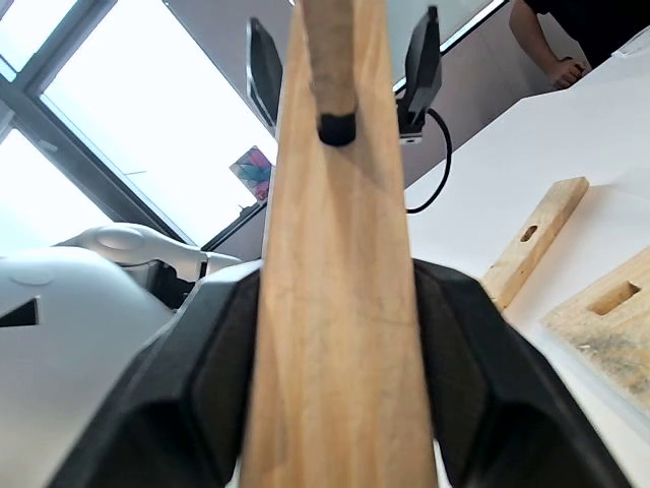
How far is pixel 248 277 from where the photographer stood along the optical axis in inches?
3.19

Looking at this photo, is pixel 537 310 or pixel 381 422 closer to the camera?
pixel 381 422

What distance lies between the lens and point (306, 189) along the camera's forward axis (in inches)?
3.65

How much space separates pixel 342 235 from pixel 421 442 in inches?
2.08

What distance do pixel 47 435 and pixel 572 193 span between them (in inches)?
20.67

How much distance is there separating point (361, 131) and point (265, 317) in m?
0.067

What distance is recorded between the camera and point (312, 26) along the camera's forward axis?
0.224ft

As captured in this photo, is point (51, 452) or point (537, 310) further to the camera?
point (537, 310)

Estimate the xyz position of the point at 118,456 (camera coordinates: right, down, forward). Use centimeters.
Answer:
(-3.5, 3.3, 5.1)

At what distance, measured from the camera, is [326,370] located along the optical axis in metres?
0.072

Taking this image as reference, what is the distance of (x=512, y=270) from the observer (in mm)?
350

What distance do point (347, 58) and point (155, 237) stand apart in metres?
0.292

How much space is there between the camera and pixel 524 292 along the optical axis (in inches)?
13.17

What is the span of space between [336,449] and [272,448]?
0.014 meters

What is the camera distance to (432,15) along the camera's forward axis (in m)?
0.156

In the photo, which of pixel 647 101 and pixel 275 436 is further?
pixel 647 101

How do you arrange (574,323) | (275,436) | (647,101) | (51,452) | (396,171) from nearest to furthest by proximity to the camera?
(275,436) → (396,171) → (51,452) → (574,323) → (647,101)

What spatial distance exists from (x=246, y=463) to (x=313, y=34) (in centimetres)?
9.5

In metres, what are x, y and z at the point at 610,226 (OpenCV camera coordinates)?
(0.296, -0.035, 0.322)

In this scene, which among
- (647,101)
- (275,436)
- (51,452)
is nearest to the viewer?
(275,436)

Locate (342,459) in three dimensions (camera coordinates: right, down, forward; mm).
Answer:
(3, 42, 65)

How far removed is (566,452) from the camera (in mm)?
47

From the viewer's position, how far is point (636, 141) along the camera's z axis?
393mm
